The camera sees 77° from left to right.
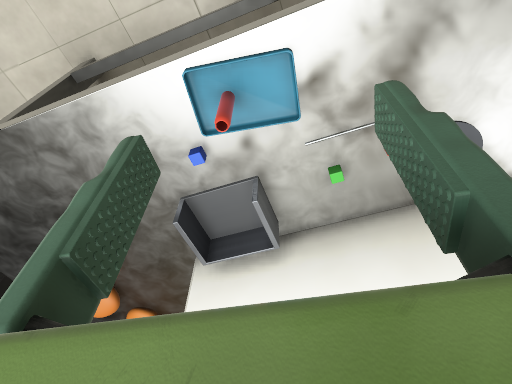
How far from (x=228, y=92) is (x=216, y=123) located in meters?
0.099

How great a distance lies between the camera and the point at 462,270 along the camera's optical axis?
1.807ft

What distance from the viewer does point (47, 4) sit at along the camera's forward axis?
122.7 centimetres

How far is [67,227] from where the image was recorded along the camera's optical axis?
0.099 m

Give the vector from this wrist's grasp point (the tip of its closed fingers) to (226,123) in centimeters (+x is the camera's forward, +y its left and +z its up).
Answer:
(32.7, 4.3, 7.3)

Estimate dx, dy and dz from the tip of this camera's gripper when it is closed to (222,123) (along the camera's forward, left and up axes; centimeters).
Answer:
(35.7, 5.2, 8.0)

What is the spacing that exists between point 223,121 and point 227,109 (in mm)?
22

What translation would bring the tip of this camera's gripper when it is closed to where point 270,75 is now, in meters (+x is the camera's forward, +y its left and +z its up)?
(0.387, -0.023, 0.165)

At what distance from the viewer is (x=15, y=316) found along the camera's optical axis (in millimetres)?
76

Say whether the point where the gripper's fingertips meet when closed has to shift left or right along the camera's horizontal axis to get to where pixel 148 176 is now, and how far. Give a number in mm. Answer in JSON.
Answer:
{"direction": "left", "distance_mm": 48}

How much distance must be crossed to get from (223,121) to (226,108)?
0.072 feet

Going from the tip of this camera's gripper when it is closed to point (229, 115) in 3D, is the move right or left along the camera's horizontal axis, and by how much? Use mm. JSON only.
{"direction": "left", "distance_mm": 40}

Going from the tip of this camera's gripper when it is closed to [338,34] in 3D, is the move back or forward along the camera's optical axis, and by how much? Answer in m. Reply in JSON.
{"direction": "forward", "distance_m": 0.350}

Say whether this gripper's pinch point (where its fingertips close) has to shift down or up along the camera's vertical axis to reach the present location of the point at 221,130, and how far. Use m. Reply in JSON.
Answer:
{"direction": "up", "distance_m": 0.065}

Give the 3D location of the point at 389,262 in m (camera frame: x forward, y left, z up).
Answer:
(0.611, -0.252, -0.133)

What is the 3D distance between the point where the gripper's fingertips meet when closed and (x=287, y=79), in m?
0.425

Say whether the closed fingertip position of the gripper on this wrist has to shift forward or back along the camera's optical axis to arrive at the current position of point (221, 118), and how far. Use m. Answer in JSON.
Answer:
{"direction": "forward", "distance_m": 0.325}

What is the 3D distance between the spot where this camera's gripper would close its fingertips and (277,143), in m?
0.476

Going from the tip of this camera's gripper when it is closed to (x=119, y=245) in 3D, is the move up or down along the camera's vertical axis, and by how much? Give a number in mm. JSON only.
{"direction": "down", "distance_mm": 45}

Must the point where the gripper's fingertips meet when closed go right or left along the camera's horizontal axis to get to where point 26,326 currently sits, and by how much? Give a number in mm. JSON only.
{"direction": "left", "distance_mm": 55}
